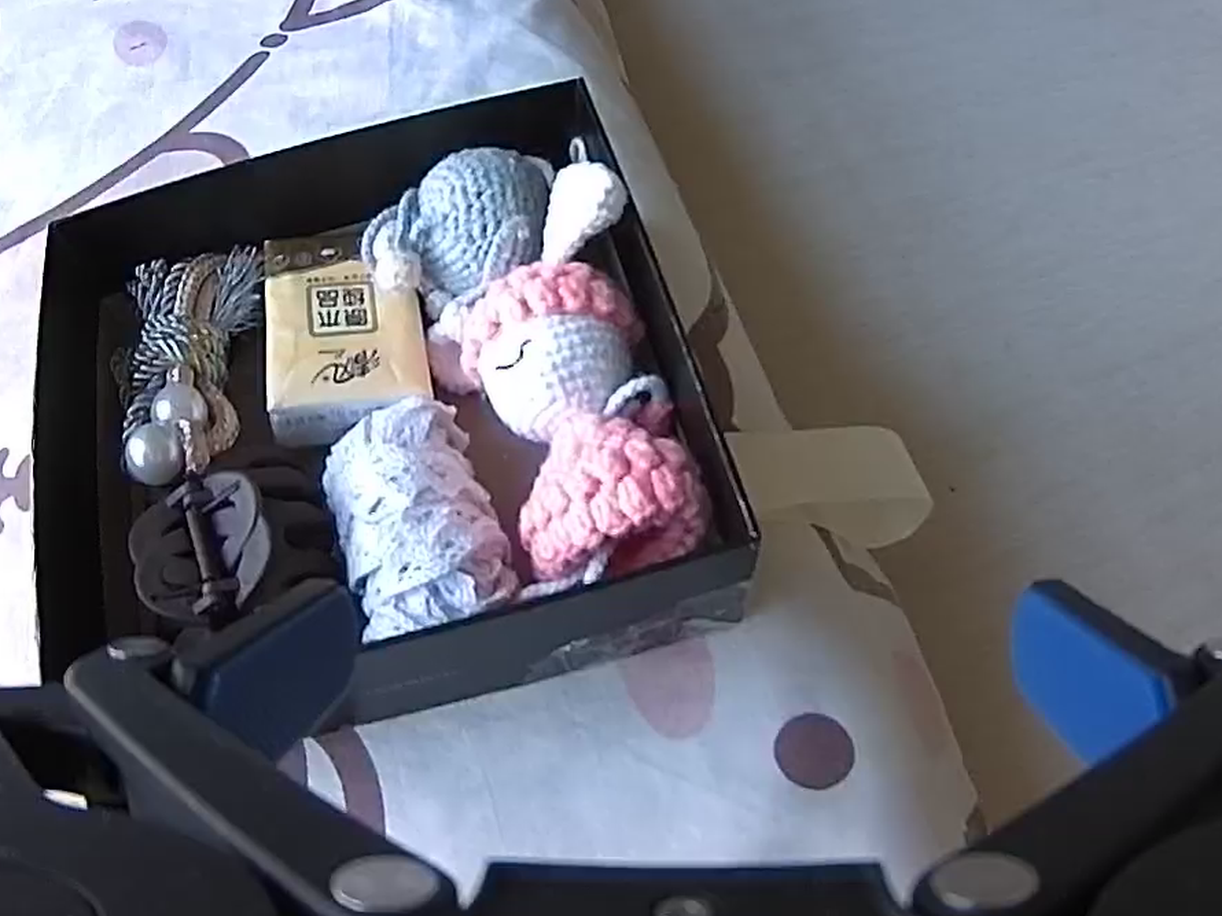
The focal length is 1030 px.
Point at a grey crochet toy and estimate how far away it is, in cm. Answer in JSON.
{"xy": [468, 219], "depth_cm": 31.8}
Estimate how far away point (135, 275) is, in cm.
32.9
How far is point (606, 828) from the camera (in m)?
0.27
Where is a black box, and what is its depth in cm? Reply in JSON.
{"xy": [316, 187], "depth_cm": 33.7}
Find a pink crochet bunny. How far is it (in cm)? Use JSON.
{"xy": [545, 342], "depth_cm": 29.4}
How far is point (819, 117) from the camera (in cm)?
67.1
